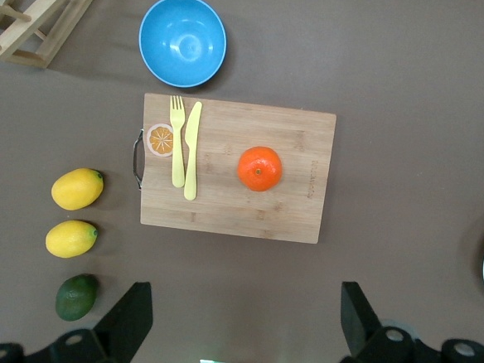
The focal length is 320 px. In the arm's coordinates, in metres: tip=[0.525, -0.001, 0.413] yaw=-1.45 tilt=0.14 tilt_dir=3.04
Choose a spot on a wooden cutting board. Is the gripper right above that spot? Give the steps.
Wooden cutting board: at (286, 211)
Going straight down, the gripper lands at: (268, 156)
Gap right in the image ≈ 0.030 m
Gap up in the image ≈ -0.111 m
Image right, in the arm's axes = (cos(yaw), sin(yaw)) = (cos(-1.45), sin(-1.45)) = (0.121, -0.993)
Image up, in the arm's axes = (-sin(yaw), cos(yaw)) = (0.993, 0.121)
Move = gap right × image right + gap up × image up = 0.030 × (0.121, -0.993) + (-0.111) × (0.993, 0.121) = (-0.107, -0.043) m
Target = tip + move = (0.525, -0.001) + (-0.107, -0.043) = (0.418, -0.044) m
Distance to move = √((-0.107)² + (-0.043)²) = 0.115 m
Lined up (within 0.02 m)? 0.115 ≥ 0.02, so no
